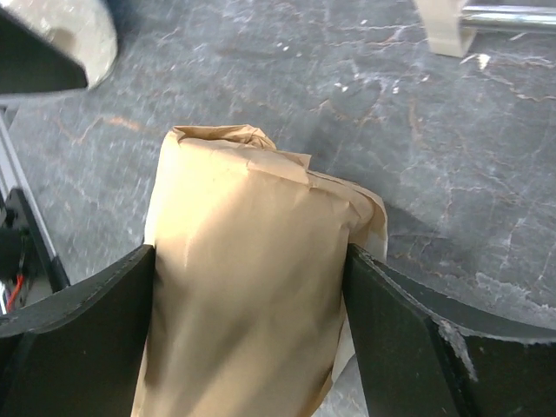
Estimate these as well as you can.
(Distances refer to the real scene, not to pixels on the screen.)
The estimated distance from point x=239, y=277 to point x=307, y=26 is 7.8 inches.
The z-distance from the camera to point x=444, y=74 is 7.8 inches.
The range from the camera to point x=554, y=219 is 6.4 inches.
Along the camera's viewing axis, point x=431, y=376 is 3.2 inches out.
